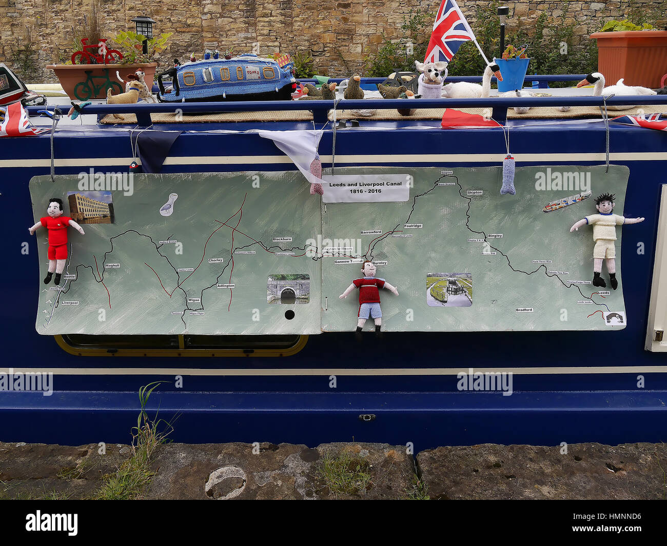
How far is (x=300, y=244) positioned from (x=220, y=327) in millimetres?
679

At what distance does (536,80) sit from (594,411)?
3479 millimetres

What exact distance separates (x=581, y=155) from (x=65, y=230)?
296 centimetres

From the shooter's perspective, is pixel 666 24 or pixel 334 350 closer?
pixel 334 350

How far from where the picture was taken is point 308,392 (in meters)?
3.54

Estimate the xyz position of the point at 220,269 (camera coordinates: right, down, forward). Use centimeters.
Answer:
(-67, -2, 338)

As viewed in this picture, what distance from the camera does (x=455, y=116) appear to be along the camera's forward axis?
3.26 metres

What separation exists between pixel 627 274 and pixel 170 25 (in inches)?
579

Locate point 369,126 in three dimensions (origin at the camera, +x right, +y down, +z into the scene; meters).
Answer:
(0.21, -0.85, 3.34)

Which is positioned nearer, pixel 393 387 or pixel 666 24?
pixel 393 387

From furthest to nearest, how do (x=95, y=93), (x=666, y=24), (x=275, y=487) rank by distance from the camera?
(x=666, y=24), (x=95, y=93), (x=275, y=487)

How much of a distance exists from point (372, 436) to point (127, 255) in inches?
71.7

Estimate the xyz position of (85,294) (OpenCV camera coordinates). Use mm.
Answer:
(-1474, 125, 3408)

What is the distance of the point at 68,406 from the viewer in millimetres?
3492

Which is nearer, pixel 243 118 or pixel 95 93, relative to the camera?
pixel 243 118

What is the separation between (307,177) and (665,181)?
80.4 inches

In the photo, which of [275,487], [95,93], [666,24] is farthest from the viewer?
[666,24]

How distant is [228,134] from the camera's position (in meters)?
3.25

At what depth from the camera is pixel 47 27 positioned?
51.7 feet

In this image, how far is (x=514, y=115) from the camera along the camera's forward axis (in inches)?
138

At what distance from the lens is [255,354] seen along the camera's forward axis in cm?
350

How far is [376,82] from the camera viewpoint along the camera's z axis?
6004 mm

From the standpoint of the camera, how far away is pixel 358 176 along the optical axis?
3244 millimetres
